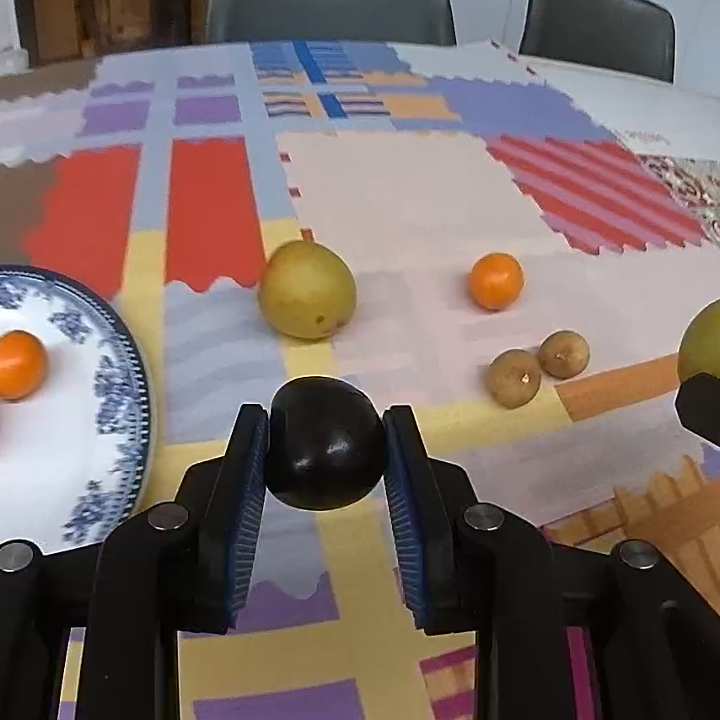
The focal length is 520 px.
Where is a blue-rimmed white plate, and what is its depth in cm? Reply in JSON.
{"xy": [115, 390], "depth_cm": 21.9}
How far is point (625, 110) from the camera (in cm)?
58.8
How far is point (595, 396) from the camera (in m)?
0.252
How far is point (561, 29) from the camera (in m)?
0.814
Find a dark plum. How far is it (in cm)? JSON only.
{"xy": [325, 443], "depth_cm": 10.2}
